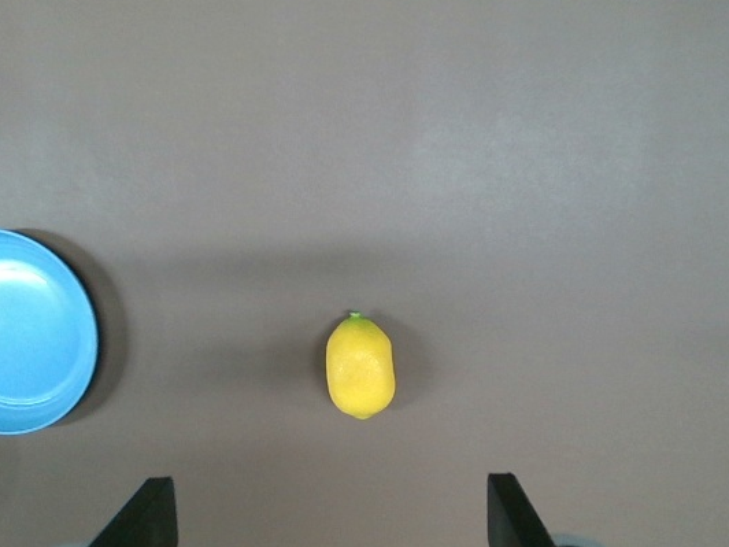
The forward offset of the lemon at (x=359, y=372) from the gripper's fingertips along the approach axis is 27cm.
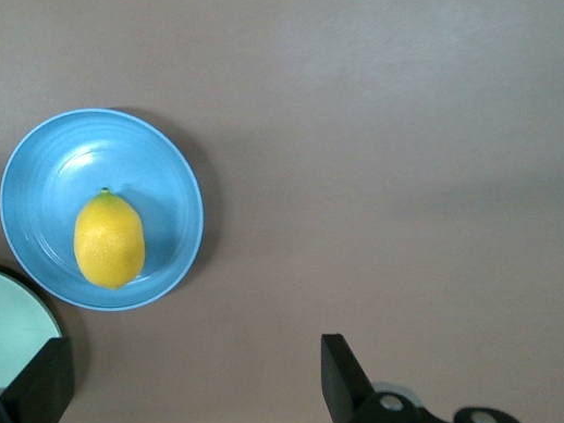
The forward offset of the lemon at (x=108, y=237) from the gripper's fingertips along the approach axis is 20cm.
